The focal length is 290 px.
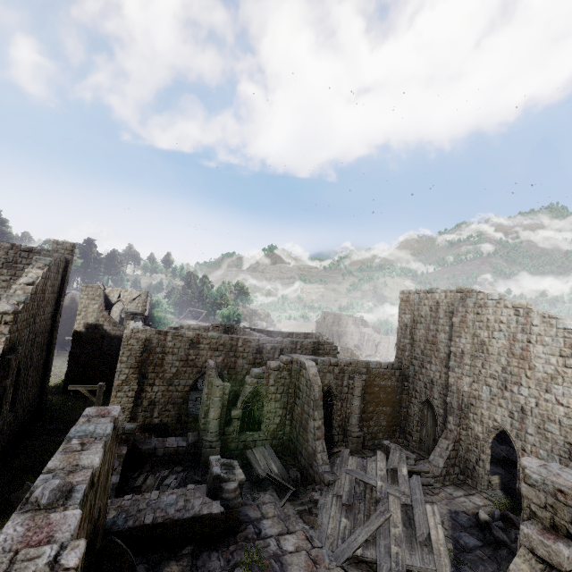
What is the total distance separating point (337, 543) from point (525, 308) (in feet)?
50.1

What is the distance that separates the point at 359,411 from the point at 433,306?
9.50 m

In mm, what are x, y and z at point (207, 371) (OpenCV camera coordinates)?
(-4636, 5059, 16953)

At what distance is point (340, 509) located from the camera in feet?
41.9

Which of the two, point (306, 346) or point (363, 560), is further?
point (306, 346)

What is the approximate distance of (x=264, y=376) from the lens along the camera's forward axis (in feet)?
59.6

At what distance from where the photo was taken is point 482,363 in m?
17.8

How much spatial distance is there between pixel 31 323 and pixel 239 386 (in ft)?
44.5

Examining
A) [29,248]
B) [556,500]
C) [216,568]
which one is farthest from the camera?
[29,248]

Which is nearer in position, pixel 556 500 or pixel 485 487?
pixel 556 500

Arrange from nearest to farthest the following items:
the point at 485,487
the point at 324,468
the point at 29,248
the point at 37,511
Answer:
1. the point at 37,511
2. the point at 324,468
3. the point at 485,487
4. the point at 29,248

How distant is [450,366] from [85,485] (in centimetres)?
2063

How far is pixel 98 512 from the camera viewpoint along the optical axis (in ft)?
22.6

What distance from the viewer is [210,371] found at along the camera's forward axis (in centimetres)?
1656

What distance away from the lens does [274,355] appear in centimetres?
2234

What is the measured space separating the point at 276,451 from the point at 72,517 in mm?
16678

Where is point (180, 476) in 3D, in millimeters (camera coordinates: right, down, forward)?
(-5164, 9304, 13945)

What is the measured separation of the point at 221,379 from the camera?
17828 millimetres

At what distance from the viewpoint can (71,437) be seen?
5727 mm

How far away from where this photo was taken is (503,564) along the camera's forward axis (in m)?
11.4

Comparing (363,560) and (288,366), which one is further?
(288,366)

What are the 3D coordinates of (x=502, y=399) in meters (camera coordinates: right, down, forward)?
(12.46, 6.55, 16.44)

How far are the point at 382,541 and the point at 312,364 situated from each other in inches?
344
